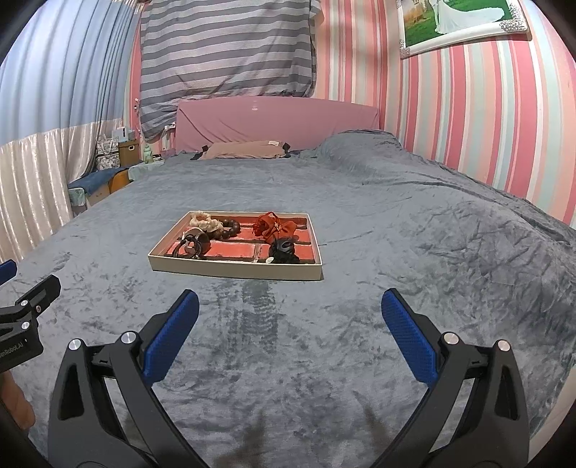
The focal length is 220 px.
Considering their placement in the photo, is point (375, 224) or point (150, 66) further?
point (150, 66)

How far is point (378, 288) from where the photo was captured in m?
0.36

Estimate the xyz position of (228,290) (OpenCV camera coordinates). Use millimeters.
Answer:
(-100, 102, 354)

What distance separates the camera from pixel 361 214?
0.67m

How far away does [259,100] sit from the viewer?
1827 millimetres

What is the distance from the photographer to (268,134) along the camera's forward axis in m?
1.92

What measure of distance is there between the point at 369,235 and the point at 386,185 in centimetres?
39.0

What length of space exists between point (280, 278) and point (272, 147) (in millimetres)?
1652

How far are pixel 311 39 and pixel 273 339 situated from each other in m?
2.36

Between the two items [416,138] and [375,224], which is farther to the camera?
[416,138]

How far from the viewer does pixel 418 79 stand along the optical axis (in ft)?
4.05

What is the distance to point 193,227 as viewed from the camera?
483mm

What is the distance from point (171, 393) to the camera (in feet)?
0.58

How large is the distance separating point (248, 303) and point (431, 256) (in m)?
0.40

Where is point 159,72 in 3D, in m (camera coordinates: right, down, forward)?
(-1.280, -1.562, 1.518)

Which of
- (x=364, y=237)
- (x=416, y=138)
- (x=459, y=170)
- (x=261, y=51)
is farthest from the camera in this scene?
(x=261, y=51)

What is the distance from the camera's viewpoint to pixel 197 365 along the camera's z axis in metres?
0.22

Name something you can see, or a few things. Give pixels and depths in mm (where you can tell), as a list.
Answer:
- cream scrunchie [205,221]: 488 mm
- red fabric bow [275,227]: 501 mm
- bangle [190,245]
- shallow beige tray [234,270]: 377 mm
